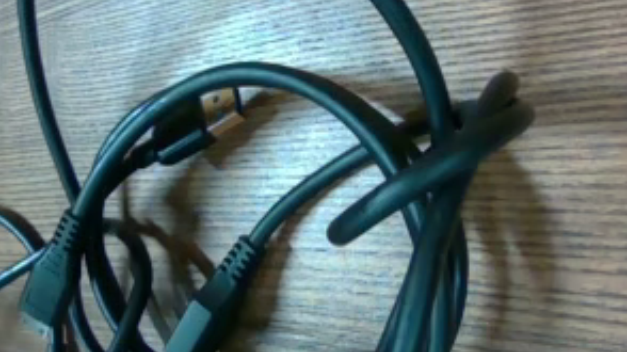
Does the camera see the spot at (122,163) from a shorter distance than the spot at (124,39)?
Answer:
yes
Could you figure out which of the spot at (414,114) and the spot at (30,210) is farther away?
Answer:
The spot at (30,210), I'd say.
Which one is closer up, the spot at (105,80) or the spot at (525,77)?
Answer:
Should be the spot at (525,77).
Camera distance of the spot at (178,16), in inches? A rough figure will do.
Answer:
Somewhere near 9 in.
